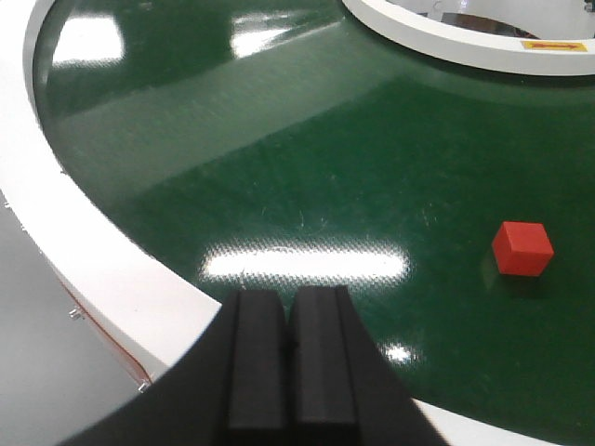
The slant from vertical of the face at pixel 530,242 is 87°.
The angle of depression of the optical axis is 50°.
